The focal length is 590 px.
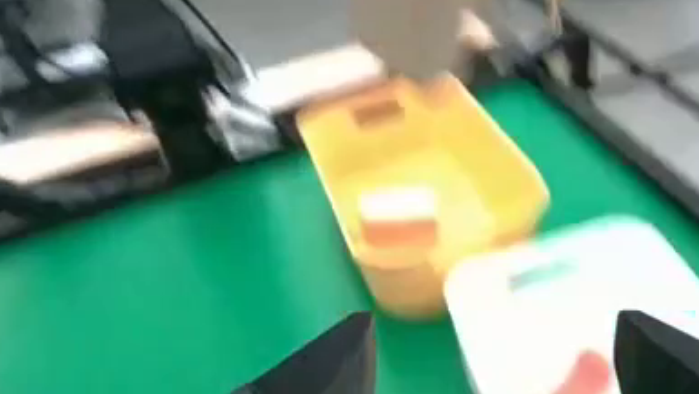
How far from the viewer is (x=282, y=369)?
8.0 cm

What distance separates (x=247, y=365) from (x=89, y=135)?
0.365 m

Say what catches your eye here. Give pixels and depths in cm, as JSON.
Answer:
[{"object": "white bin", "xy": [650, 267], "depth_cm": 33.3}, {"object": "orange bin", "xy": [478, 149], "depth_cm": 46.8}]

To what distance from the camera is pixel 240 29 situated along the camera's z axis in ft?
8.879

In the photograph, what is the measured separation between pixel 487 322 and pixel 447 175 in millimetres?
198

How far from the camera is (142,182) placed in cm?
58.0

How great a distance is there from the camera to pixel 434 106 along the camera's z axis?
506mm

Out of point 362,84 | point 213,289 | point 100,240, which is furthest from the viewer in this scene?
point 362,84

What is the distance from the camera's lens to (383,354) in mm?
403

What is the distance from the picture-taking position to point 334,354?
84mm

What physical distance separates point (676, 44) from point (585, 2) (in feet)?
1.712

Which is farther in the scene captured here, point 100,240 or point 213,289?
point 100,240

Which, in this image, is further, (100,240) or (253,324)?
(100,240)

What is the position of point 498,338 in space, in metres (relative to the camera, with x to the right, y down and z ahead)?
(0.087, 0.083, 0.333)

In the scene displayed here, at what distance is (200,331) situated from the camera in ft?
1.480

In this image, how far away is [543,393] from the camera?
32.8 centimetres

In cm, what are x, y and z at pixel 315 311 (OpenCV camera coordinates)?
(-2.4, 8.6, 44.5)

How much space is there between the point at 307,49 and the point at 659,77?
1.371m
